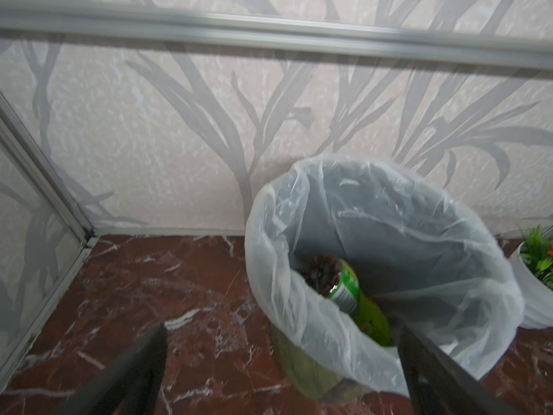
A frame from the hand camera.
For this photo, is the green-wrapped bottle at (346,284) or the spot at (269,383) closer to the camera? green-wrapped bottle at (346,284)
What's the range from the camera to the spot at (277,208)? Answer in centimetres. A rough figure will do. 26
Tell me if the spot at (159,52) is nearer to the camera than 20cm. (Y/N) N
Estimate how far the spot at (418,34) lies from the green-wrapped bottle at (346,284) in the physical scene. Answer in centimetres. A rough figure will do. 33
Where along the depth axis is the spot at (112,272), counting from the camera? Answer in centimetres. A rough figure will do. 48
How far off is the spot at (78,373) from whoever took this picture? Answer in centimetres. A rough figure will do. 37
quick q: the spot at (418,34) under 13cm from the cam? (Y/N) N
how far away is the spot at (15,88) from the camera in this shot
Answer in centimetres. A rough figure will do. 38
